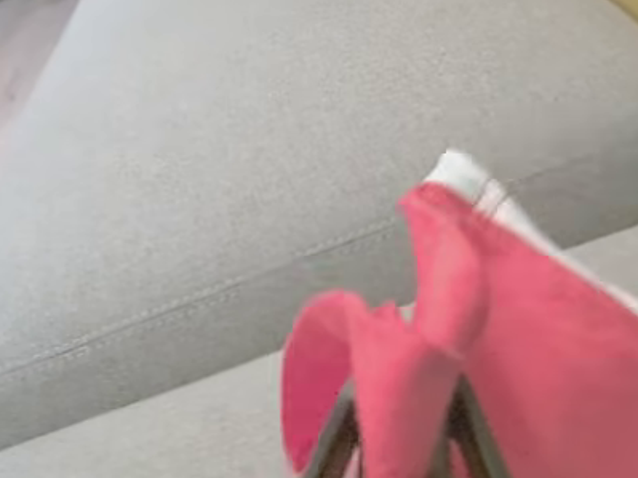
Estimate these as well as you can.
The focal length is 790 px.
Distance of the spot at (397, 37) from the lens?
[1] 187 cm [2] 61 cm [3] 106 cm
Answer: 2
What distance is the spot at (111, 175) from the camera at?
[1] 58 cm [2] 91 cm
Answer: 1
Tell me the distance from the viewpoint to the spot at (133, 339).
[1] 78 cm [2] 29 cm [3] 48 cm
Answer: 3
